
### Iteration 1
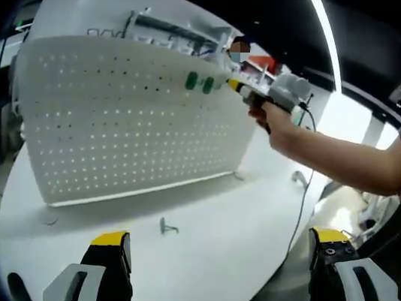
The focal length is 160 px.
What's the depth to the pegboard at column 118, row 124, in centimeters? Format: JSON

{"estimate_cm": 29.9}

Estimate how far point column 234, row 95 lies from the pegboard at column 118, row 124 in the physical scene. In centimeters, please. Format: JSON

{"estimate_cm": 33.0}


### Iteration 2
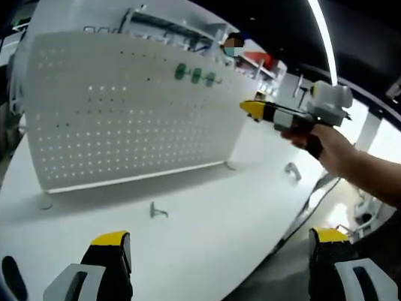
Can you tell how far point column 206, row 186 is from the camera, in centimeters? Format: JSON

{"estimate_cm": 51.5}

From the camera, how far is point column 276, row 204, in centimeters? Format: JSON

{"estimate_cm": 52.0}

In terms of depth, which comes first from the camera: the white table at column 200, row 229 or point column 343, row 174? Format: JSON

{"estimate": "point column 343, row 174"}


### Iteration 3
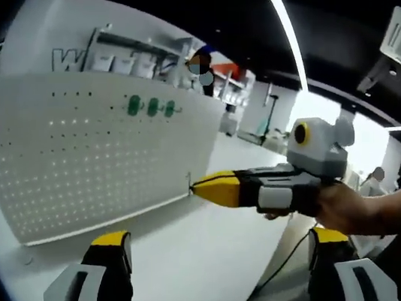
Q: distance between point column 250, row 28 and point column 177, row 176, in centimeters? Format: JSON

{"estimate_cm": 326.7}

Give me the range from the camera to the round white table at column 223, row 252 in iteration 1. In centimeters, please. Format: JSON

{"estimate_cm": 31.7}

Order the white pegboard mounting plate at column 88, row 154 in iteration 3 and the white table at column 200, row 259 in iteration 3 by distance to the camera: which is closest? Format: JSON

{"estimate": "white pegboard mounting plate"}


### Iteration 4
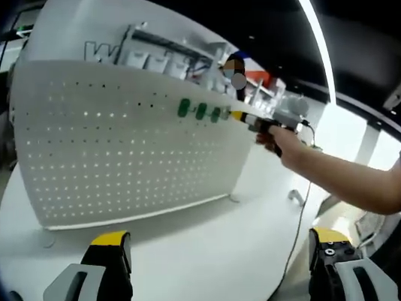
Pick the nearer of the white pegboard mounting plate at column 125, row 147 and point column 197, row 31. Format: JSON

{"estimate": "white pegboard mounting plate at column 125, row 147"}

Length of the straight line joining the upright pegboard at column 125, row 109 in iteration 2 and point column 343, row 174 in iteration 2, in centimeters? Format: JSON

{"estimate_cm": 45.0}

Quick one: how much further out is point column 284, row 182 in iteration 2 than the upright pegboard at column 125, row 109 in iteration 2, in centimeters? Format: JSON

{"estimate_cm": 36.2}

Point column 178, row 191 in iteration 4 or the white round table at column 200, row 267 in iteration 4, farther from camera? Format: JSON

{"estimate": "point column 178, row 191 in iteration 4"}

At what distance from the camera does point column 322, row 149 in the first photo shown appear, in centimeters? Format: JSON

{"estimate_cm": 21.6}

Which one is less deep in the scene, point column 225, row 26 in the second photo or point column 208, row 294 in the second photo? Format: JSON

{"estimate": "point column 208, row 294 in the second photo"}

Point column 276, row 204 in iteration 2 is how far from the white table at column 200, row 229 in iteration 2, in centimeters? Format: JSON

{"estimate_cm": 32.6}

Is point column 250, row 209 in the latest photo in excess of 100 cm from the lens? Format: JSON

{"estimate": false}

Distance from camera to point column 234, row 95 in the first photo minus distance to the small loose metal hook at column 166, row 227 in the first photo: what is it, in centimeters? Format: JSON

{"estimate_cm": 10.6}

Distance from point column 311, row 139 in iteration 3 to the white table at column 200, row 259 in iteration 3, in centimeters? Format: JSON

{"estimate_cm": 36.8}

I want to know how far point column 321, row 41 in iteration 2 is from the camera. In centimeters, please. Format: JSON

{"estimate_cm": 206.5}

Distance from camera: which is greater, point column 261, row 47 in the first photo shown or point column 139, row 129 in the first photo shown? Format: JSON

{"estimate": "point column 261, row 47 in the first photo shown"}

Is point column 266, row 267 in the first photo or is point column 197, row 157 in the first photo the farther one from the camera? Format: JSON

{"estimate": "point column 197, row 157 in the first photo"}

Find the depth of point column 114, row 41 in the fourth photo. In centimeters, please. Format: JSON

{"estimate_cm": 180.4}

